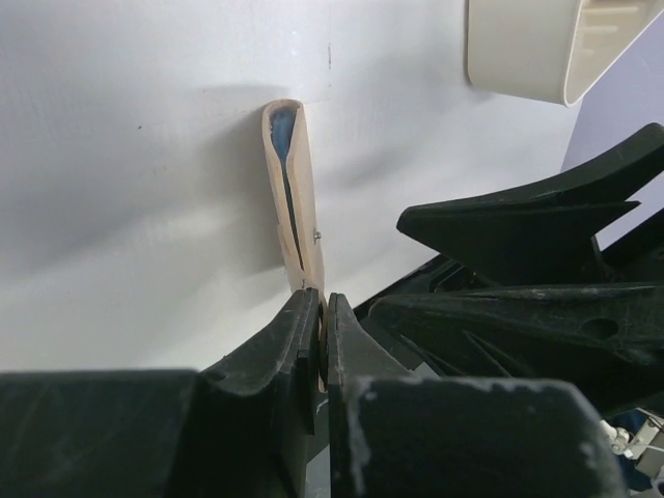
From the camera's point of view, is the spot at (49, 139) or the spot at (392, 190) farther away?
spot at (392, 190)
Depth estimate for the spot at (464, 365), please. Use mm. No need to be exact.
155
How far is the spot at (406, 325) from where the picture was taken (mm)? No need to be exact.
155
